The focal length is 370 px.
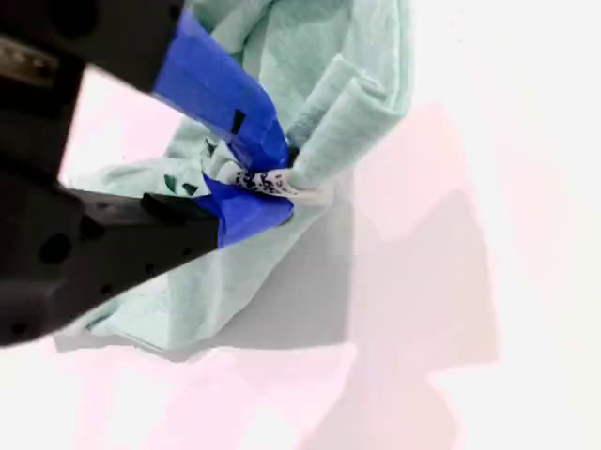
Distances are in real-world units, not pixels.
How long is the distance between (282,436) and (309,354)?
4.2 cm

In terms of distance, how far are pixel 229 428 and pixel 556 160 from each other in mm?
208

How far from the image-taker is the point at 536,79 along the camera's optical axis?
17.6 cm

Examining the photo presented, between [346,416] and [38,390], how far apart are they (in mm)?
205

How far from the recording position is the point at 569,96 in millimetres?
168

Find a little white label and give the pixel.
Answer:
(266, 182)

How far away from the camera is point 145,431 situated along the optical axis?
0.684 ft

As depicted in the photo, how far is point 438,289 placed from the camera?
17.4 cm

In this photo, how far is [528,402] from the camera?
148 mm

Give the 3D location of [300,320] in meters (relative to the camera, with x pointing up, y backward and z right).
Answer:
(-0.049, -0.199, -0.001)

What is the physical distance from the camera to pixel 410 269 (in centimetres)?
18.2

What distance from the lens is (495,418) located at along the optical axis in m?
0.151

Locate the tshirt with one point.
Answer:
(357,55)

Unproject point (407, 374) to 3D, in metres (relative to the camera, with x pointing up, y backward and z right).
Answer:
(-0.067, -0.170, 0.048)

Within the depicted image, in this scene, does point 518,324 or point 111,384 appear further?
point 111,384

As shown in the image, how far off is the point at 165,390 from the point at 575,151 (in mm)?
242

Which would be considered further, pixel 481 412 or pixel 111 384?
pixel 111 384

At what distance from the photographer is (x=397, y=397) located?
16.9cm
